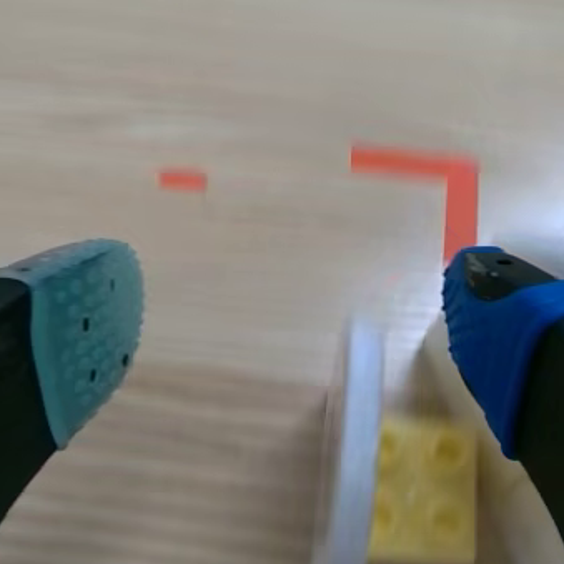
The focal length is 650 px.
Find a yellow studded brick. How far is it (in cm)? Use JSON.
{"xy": [428, 488], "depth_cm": 17.0}
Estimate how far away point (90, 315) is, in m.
0.122
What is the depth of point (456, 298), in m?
0.134
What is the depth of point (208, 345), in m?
0.190
